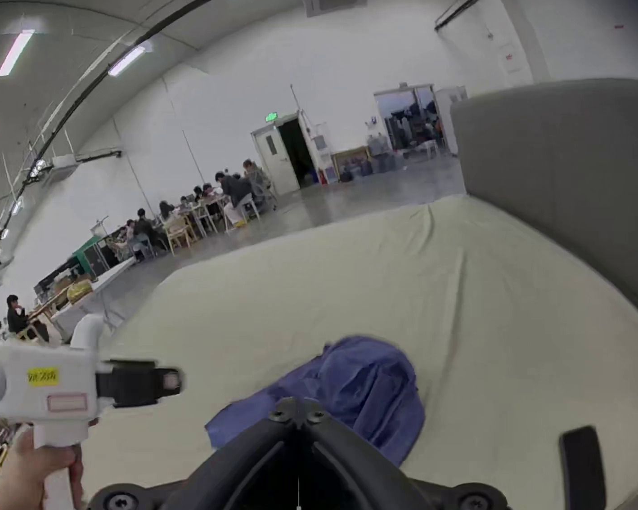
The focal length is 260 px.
Which would the camera see as farther away: the spot at pixel x=456, y=251 or the spot at pixel x=307, y=211?
[A] the spot at pixel x=307, y=211 [B] the spot at pixel x=456, y=251
Answer: [A]
How far back from the lens is the spot at pixel x=397, y=234?
[A] 2.07 metres [B] 1.01 metres [C] 4.22 metres [D] 0.50 metres
Answer: [B]
Which one is closer to the lens, the spot at pixel x=266, y=216 or the spot at pixel x=440, y=152, in this image?
[A] the spot at pixel x=440, y=152 [B] the spot at pixel x=266, y=216
Answer: [B]
Let me know the depth of the spot at pixel x=302, y=276.
[A] 0.55 metres [B] 0.92 metres [C] 1.53 metres [D] 2.56 metres
Answer: [B]
